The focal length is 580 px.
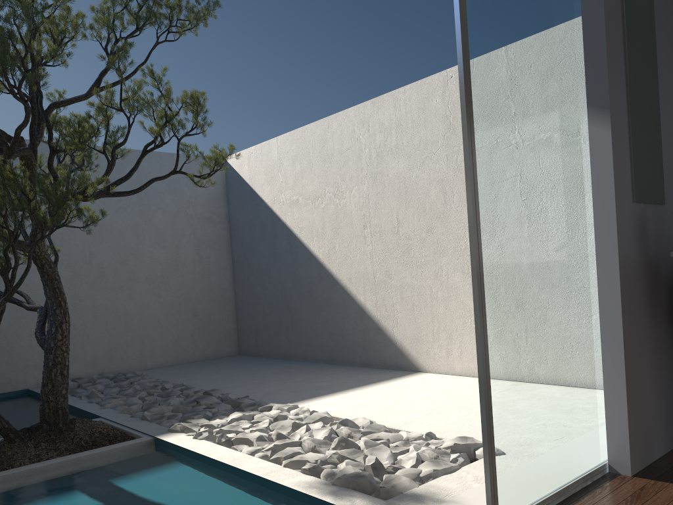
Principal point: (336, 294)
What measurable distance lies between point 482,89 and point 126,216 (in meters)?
5.96

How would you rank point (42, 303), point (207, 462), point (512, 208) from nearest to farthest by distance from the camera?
1. point (512, 208)
2. point (207, 462)
3. point (42, 303)

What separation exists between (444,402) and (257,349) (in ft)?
13.1

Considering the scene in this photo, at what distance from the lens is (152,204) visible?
7388 millimetres

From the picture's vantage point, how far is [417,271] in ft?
18.4

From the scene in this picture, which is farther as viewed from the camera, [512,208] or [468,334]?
[468,334]

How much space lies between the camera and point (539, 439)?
2.29 metres

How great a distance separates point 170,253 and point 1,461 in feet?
14.0

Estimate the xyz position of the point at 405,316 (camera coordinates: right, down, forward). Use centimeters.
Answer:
(69, 22, 576)

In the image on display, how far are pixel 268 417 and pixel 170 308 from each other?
3846 millimetres

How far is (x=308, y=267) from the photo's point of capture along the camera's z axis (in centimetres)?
686

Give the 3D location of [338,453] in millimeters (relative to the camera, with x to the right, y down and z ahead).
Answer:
(9, 838, 3072)

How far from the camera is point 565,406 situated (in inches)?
95.6

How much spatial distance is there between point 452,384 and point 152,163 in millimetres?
4817

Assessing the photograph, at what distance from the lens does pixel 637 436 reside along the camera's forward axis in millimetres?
2613

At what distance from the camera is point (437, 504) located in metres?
2.42

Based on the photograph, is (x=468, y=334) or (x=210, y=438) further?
(x=468, y=334)

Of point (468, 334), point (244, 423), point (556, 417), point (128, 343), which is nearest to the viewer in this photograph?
point (556, 417)

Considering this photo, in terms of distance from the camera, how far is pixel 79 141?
340 centimetres

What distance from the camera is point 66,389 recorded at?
3.83 meters

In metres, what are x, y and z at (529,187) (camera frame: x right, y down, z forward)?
(0.76, -0.42, 2.29)

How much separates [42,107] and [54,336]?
143cm

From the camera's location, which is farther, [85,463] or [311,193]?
[311,193]
